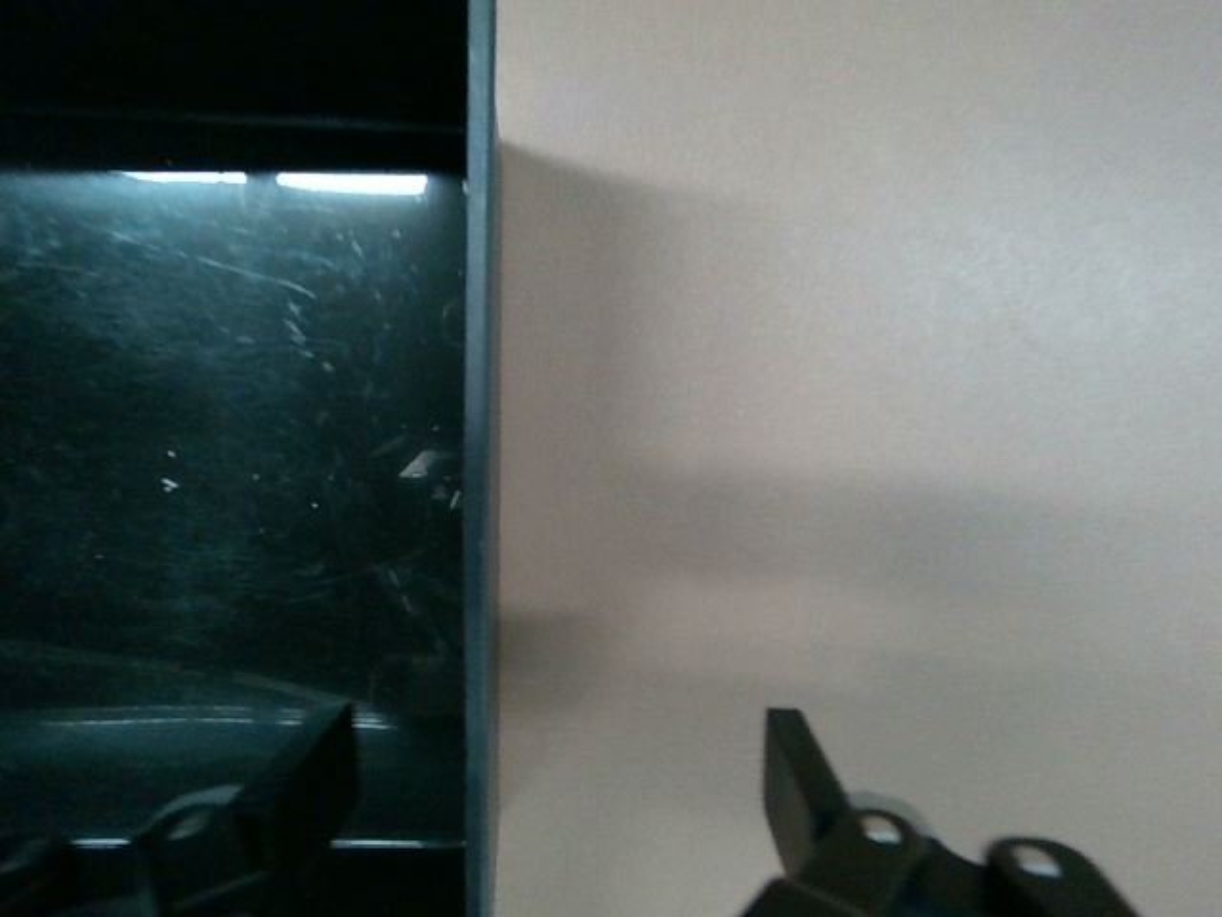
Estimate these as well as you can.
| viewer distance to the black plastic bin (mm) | 206 |
